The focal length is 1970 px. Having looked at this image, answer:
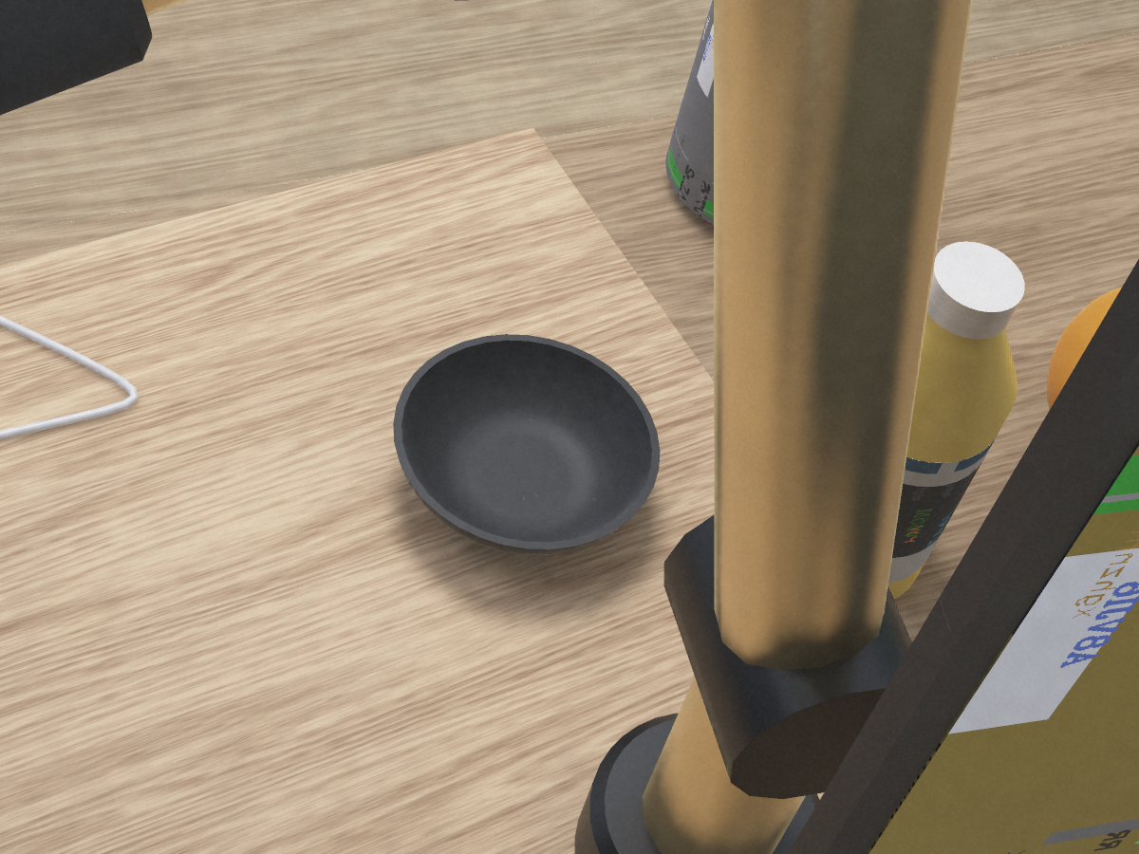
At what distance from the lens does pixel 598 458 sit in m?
0.735

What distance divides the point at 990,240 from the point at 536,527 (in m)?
0.268

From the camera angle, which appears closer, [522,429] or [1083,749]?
[1083,749]

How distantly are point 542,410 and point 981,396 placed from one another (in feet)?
0.584

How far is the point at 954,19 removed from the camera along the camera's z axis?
1.088 feet

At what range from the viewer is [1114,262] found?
2.828 feet

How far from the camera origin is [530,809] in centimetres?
64.8

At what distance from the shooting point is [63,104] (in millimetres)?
1734

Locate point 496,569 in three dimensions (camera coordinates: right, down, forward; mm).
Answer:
(-26, 51, 704)

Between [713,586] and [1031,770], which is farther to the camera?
[713,586]

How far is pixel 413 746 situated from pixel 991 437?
0.218 meters

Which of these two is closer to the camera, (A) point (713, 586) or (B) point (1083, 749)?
(B) point (1083, 749)

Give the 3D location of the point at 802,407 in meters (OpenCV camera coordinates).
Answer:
(0.049, -0.004, 0.411)

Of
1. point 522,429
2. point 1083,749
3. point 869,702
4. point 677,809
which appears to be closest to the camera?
point 1083,749

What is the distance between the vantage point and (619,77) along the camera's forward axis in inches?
74.24

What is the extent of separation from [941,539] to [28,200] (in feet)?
3.649

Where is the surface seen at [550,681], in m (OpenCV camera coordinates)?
(-0.007, 0.088, 0.680)

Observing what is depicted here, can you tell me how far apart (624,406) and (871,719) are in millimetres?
408

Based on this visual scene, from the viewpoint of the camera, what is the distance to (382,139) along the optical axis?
70.00 inches

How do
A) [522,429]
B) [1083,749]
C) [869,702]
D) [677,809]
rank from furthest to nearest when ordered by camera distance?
[522,429], [677,809], [869,702], [1083,749]

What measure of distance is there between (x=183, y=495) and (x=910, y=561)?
260mm

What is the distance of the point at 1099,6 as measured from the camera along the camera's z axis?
2.090 m

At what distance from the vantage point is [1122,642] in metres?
0.311
